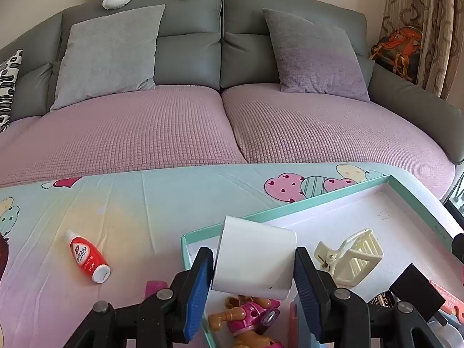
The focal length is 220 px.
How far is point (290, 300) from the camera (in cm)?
16.5
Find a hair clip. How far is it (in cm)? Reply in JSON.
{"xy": [350, 258], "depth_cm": 15.3}
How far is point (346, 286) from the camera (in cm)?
17.8
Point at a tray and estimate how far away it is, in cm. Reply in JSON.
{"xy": [376, 213], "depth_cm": 25.1}
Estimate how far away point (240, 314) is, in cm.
13.1
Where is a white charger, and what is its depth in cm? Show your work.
Pixel: (255, 260)
Opposite edges: (248, 296), (263, 223)
Apparent size = sqrt((263 - 248)^2 + (296 - 223)^2) = 75 px
True size ≈ 4.0 cm
Depth = focal length * true size / apparent size = 220 * 4.0 / 75 = 11.7 cm
